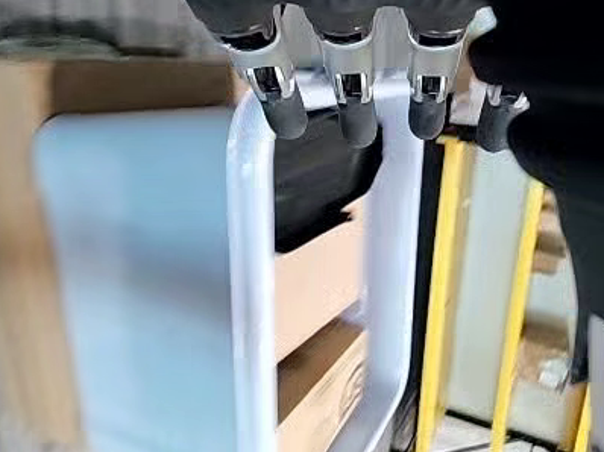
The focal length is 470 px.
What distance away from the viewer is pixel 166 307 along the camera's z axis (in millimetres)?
419

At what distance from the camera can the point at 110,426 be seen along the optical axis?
0.528 metres

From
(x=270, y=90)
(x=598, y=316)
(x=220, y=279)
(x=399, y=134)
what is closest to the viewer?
(x=598, y=316)

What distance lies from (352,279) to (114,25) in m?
0.459

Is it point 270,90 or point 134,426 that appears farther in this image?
point 134,426

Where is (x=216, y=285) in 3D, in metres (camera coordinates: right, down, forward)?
(-0.063, 0.046, 0.375)

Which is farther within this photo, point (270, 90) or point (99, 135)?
point (99, 135)

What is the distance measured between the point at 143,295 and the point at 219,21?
35.9 cm

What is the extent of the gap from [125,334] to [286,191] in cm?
19.5

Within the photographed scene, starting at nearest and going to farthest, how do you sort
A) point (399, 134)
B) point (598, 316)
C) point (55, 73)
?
point (598, 316) < point (55, 73) < point (399, 134)

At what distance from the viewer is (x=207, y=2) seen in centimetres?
10.0

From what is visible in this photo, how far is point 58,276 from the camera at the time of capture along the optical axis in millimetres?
499

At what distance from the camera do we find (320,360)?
22.29 inches

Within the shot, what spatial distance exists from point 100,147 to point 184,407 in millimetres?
233

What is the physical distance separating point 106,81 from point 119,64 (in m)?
0.025

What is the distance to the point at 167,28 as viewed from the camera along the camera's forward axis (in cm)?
75.2

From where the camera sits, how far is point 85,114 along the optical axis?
0.453 m

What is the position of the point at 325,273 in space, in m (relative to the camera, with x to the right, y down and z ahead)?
(0.029, 0.057, 0.562)

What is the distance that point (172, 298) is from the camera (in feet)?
1.350

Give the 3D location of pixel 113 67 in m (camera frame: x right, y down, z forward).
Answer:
(-0.184, -0.158, 0.519)

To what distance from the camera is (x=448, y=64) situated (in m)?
0.138

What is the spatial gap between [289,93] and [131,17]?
0.635 m

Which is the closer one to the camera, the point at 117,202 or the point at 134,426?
the point at 117,202
